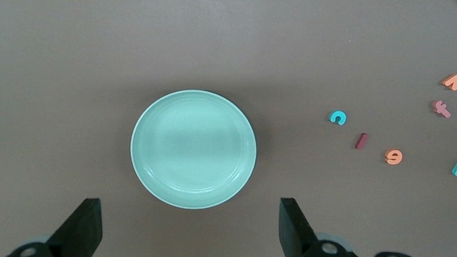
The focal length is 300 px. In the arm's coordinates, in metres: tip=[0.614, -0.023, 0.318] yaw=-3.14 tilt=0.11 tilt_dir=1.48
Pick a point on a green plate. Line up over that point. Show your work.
Green plate: at (192, 149)
Where the gripper would land: (205, 92)
Error right in the image ≈ -0.023 m
Error up in the image ≈ -0.099 m
Image right, in the arm's axes = (cos(yaw), sin(yaw)) = (cos(-3.14), sin(-3.14)) = (-1.000, -0.002)
Image up, in the arm's axes = (-sin(yaw), cos(yaw)) = (0.002, -1.000)
Move = error right * image right + error up * image up = -0.023 * (-1.000, -0.002) + (-0.099) * (0.002, -1.000) = (0.023, 0.099) m
Goal = tip + move = (0.614, -0.023) + (0.023, 0.099) = (0.637, 0.076) m
Length of the move = sqrt(0.023^2 + 0.099^2) = 0.102 m
Lined up to begin with (within 0.02 m)? 0.102 >= 0.02, so no
